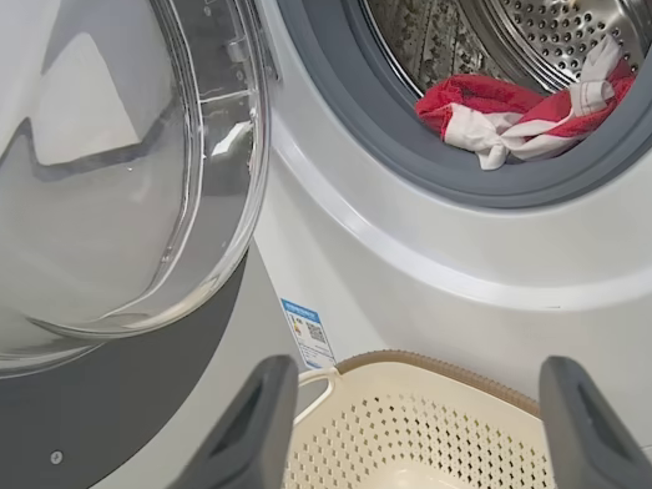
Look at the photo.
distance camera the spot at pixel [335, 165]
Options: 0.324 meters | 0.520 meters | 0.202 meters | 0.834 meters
0.520 meters
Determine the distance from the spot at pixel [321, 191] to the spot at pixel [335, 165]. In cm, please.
3.0 centimeters
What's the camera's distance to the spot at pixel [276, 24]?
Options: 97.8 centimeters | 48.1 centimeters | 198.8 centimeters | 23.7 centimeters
48.1 centimeters
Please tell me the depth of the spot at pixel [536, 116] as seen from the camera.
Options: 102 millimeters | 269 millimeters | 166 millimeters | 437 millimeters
437 millimeters
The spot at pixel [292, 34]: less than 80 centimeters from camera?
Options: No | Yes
Yes
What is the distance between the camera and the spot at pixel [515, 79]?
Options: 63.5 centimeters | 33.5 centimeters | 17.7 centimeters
63.5 centimeters
